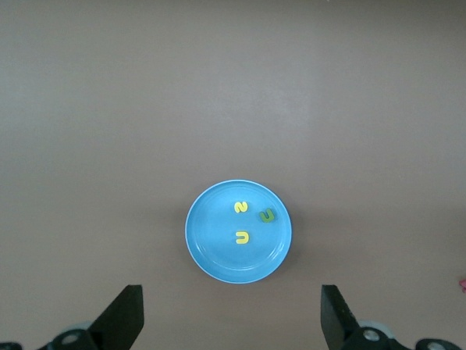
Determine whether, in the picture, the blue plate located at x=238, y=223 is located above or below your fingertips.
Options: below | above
above
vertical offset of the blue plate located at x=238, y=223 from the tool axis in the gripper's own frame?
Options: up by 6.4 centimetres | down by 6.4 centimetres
down by 6.4 centimetres
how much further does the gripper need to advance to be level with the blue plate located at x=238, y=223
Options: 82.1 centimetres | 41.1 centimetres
41.1 centimetres
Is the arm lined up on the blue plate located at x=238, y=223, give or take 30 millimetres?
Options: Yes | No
No
